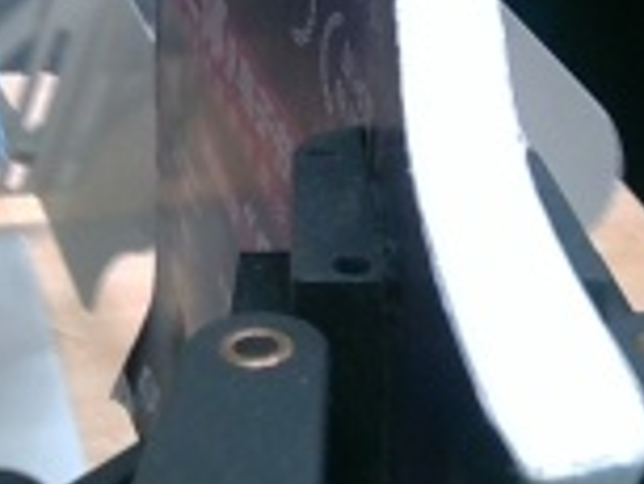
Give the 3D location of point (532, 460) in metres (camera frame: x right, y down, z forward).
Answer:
(0.014, 0.014, 0.063)

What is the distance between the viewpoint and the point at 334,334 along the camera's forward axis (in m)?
0.081

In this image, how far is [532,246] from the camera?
0.072 metres

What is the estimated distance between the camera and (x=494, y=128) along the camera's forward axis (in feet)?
0.261

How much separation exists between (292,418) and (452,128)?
2.9cm

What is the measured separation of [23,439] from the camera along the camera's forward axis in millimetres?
387

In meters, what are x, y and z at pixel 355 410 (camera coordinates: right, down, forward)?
(0.003, 0.015, 0.082)

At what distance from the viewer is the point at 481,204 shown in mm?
75

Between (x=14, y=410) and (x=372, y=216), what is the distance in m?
0.342

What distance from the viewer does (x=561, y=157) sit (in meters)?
0.445

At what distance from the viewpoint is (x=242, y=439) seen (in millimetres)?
65

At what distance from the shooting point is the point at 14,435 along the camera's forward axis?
387mm

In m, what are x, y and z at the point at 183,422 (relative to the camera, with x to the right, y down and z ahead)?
(-0.010, 0.013, 0.067)

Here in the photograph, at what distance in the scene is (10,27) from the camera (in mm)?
367
